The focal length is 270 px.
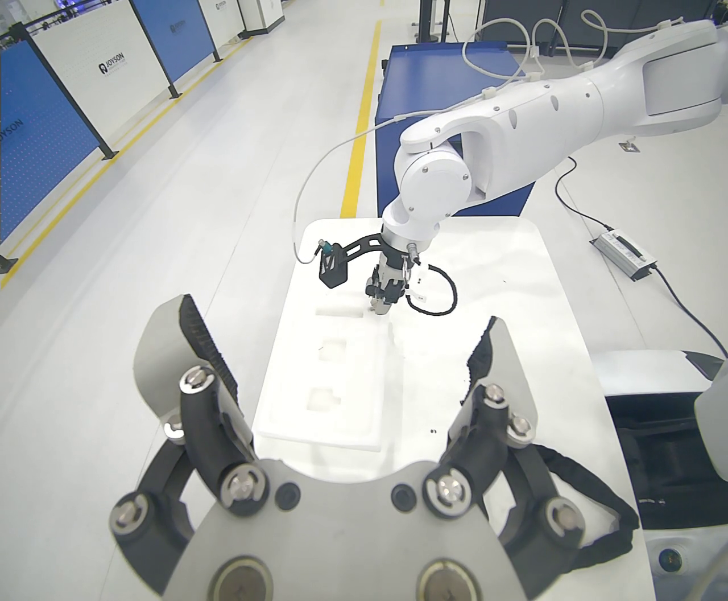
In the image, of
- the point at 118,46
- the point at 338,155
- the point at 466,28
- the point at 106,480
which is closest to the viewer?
the point at 106,480

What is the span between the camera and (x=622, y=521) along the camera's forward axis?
325 millimetres

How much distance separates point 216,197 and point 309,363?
75.17 inches

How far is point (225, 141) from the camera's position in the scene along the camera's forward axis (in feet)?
7.917

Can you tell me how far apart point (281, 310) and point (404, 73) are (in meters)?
1.039

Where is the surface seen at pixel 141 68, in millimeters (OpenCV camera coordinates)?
(-2333, -2659, 2787)

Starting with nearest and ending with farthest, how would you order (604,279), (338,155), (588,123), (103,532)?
(588,123)
(103,532)
(604,279)
(338,155)

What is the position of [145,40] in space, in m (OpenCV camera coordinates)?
(-2.293, -2.993, 2.746)

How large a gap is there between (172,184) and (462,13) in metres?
4.819

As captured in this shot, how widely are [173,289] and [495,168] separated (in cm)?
164.8

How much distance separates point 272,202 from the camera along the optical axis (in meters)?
1.830

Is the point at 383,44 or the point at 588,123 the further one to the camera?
the point at 383,44

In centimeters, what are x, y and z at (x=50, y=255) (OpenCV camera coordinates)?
(-215.9, -36.4, 181.6)

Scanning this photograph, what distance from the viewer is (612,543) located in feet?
1.017

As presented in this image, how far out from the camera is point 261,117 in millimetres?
2616

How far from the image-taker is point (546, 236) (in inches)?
56.69

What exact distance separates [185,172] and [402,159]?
2533 millimetres

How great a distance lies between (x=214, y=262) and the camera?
1572mm

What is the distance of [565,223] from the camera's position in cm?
147.3

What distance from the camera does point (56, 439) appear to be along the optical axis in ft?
3.502

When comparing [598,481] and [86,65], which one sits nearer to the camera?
[598,481]

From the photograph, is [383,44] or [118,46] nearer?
[118,46]

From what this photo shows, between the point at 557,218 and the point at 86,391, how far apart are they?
2588 mm
